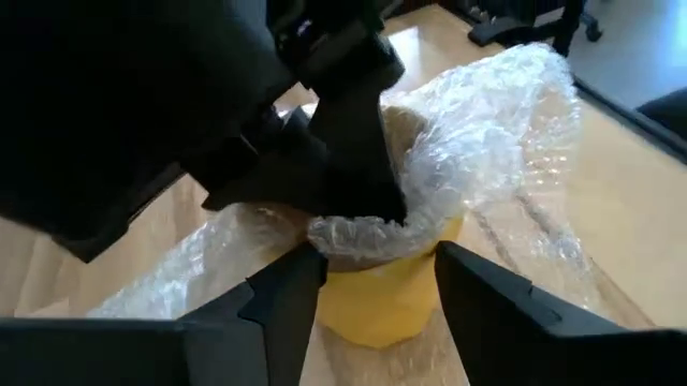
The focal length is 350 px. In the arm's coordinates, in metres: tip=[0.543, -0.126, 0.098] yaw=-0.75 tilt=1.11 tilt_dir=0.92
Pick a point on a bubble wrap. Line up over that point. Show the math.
Bubble wrap: at (360, 232)
Going straight down, the gripper lands at: (378, 257)
Gap right in the picture ≈ -0.005 m
Gap up in the picture ≈ 0.002 m
Picture right, in the arm's axes = (cos(yaw), sin(yaw)) = (cos(-0.75), sin(-0.75)) = (0.732, -0.682)
Picture up, in the arm's axes = (-sin(yaw), cos(yaw)) = (0.682, 0.732)
Move = gap right · picture right + gap up · picture up = -0.005 · (0.732, -0.682) + 0.002 · (0.682, 0.732) = (-0.002, 0.005) m
New position = tip + move = (0.543, -0.126) + (-0.002, 0.005) = (0.541, -0.121) m
Distance to move = √((-0.002)² + 0.005²) = 0.005 m
Lined up already (within 0.02 m)? 0.005 < 0.02, so yes
